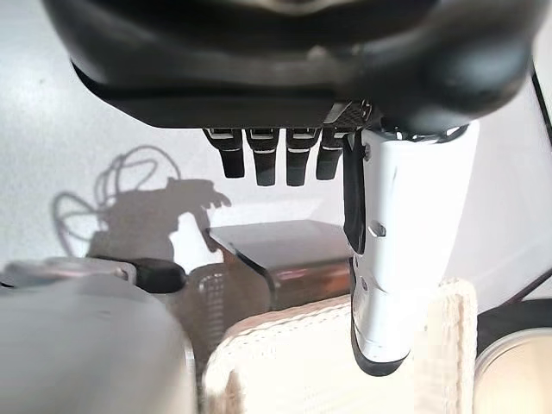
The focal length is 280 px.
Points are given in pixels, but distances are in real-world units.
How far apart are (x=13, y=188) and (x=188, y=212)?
245 millimetres

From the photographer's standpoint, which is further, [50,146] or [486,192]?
[486,192]

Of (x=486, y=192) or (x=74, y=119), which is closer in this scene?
(x=74, y=119)

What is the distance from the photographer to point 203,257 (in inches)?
18.75

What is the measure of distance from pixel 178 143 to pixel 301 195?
23.6 centimetres

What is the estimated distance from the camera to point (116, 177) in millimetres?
443

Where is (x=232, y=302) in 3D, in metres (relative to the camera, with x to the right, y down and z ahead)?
(-0.088, 0.171, 0.481)

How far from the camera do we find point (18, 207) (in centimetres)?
40.6

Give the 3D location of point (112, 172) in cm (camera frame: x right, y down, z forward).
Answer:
(-27.0, -4.7, 44.2)

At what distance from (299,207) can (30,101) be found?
453 mm

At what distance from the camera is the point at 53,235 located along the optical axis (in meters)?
0.417

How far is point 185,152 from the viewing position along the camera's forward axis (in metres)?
0.474

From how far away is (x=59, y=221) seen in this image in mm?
420

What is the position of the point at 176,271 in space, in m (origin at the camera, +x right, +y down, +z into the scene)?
(-0.178, 0.113, 0.463)

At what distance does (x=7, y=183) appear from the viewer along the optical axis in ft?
1.324

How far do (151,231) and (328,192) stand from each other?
12.75 inches

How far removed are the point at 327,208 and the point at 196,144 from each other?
269mm

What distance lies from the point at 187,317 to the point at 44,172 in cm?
31.1

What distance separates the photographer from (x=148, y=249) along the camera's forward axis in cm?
45.2

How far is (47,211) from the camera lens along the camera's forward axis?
1.365 ft

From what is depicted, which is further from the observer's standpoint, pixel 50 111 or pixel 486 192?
pixel 486 192
